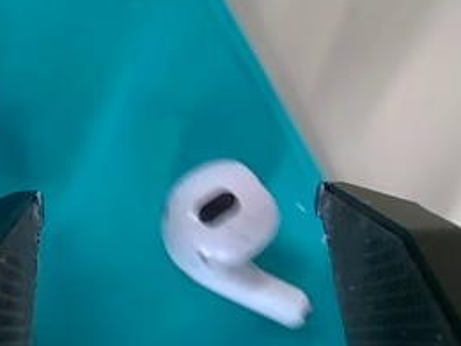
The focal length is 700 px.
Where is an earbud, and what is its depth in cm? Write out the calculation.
Location: (224, 219)
Edge pixels: (200, 165), (249, 308)
Size in the image = √((249 - 200)² + (308 - 165)²) = 151 px
Actual size ≈ 2.6 cm
Depth = focal length · actual size / size in the image = 700 · 2.6 / 151 = 12.1 cm
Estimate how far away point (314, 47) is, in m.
0.124
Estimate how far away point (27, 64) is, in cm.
11.4
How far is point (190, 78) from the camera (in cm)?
11.8
